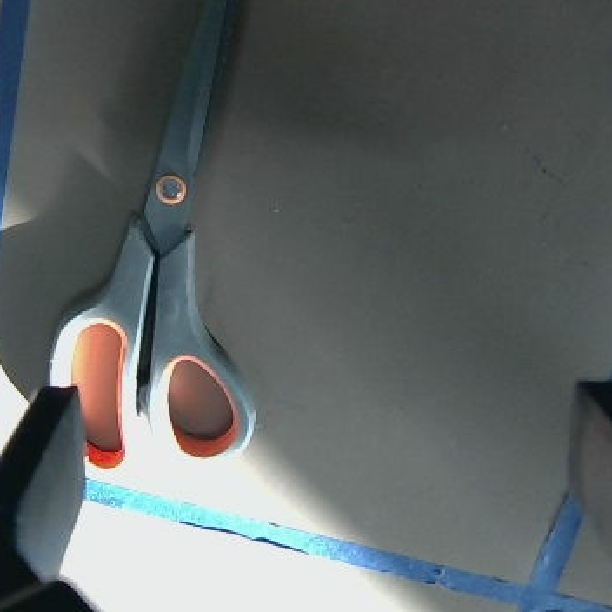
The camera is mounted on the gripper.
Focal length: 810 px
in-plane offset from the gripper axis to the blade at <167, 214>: left: 4.9 centimeters / up: 0.6 centimeters
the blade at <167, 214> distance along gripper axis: 12.9 centimeters
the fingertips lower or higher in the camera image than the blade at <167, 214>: lower
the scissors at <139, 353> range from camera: 29.7 centimeters
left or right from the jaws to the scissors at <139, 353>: left
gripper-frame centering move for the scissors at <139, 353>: left: 6.1 centimeters / down: 4.7 centimeters
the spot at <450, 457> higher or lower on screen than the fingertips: lower
